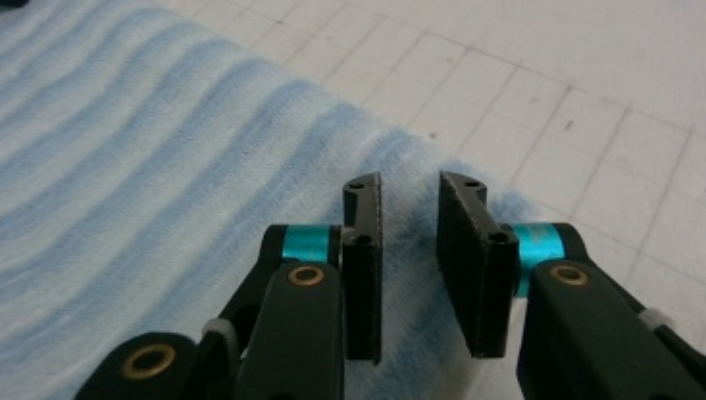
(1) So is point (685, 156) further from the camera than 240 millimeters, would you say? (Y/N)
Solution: N.
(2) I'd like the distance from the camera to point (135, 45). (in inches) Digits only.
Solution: 7.0
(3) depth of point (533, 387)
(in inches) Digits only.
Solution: 2.6
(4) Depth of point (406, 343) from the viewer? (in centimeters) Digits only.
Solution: 10.8
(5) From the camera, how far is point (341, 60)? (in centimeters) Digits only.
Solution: 15.9
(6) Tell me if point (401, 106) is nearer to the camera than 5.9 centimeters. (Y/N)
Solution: N.
